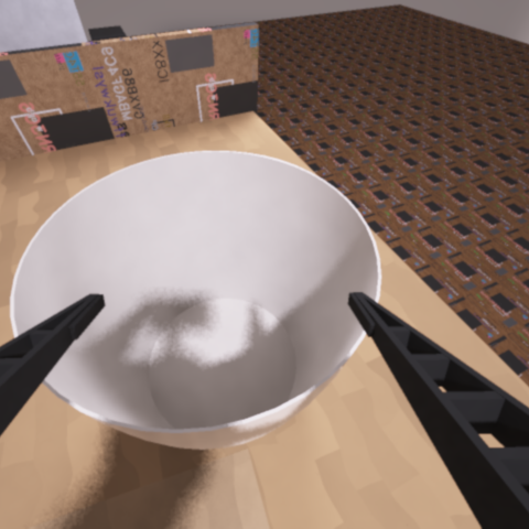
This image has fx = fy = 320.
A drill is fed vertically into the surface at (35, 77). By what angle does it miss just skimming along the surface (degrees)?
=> 0 degrees
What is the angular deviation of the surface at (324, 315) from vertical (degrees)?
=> 11 degrees
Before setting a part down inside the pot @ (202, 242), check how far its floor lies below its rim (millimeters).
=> 194 mm
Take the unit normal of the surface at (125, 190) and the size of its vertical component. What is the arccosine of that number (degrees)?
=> 87 degrees
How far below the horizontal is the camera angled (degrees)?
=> 50 degrees
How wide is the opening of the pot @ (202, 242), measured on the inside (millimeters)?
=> 235 mm
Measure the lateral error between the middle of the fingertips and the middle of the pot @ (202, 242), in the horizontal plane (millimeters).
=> 80 mm
